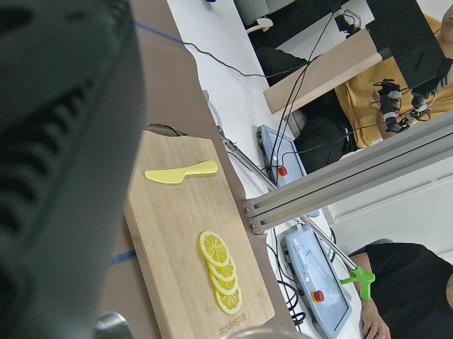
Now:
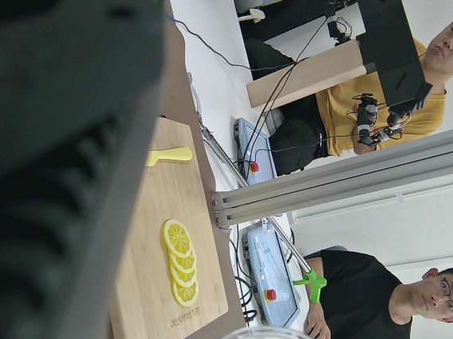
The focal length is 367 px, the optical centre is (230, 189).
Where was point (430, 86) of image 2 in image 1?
[451, 60]
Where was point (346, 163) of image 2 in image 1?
[370, 151]
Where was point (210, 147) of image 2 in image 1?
[235, 157]
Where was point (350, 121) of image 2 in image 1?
[373, 111]
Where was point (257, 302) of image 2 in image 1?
[305, 305]
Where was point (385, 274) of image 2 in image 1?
[437, 261]
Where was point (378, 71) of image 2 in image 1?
[394, 56]
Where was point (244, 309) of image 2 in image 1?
[292, 312]
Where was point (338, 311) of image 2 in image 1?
[393, 306]
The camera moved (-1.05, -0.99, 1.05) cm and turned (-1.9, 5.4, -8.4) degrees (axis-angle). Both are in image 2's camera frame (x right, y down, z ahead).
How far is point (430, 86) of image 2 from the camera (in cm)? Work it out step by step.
Match in image 1: (451, 60)
Lens distortion: small
Corrected for the turn = (451, 60) rotated by (1.9, -5.4, 8.4) degrees = (425, 83)
Disparity in x = 425 - 430 = -5 px, too small to triangulate
Estimated depth ≈ 107.7 cm
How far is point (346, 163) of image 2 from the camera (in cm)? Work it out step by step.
Match in image 1: (370, 151)
Lens distortion: small
Corrected for the turn = (370, 151) rotated by (1.9, -5.4, 8.4) degrees = (337, 158)
Disparity in x = 337 - 346 = -9 px, too small to triangulate
Estimated depth ≈ 57.8 cm
